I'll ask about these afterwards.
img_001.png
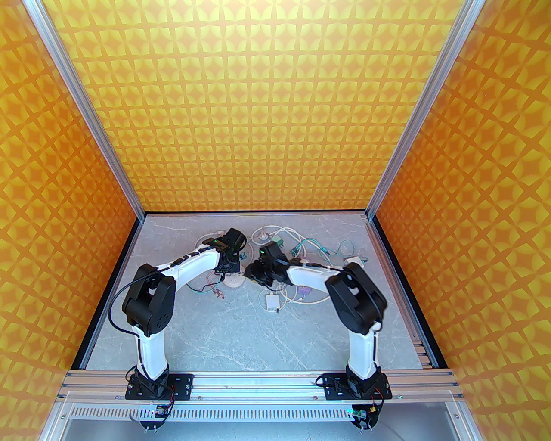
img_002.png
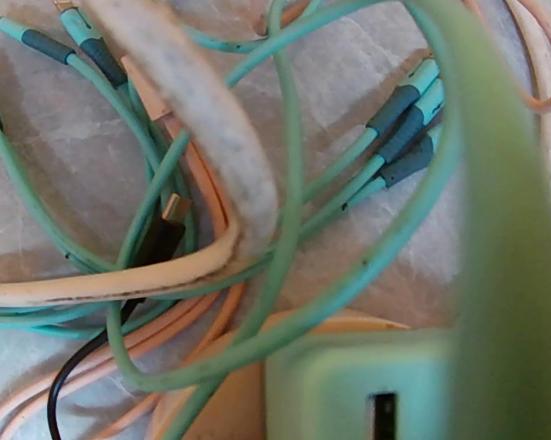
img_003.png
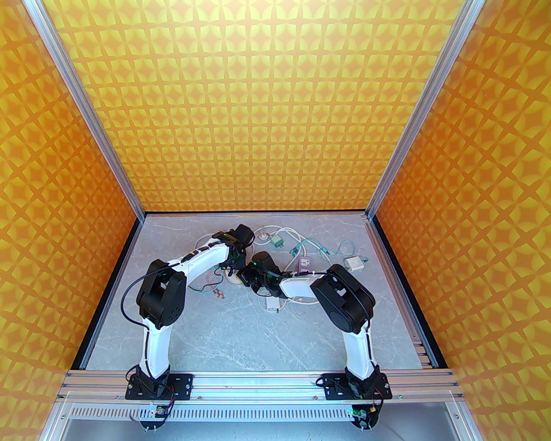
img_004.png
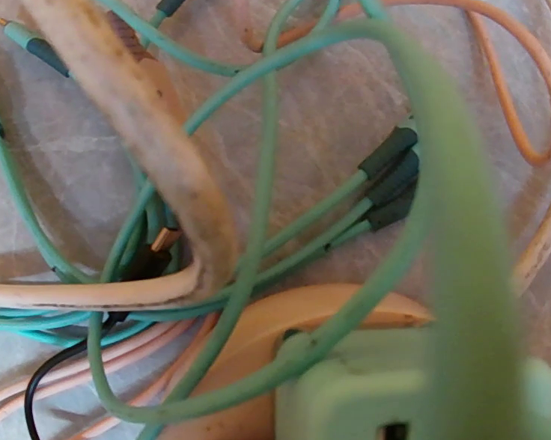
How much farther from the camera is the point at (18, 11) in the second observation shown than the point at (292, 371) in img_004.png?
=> 66 millimetres
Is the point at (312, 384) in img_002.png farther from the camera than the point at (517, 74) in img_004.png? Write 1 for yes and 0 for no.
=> 0
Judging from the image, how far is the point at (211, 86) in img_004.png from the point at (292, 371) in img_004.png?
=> approximately 95 millimetres
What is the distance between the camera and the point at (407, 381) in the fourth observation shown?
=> approximately 67 millimetres
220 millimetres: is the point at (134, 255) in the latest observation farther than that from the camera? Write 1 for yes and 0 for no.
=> 0
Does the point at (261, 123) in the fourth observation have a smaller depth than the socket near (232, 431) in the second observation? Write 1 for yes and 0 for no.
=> 0
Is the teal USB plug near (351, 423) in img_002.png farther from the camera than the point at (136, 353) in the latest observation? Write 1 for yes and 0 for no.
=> 0
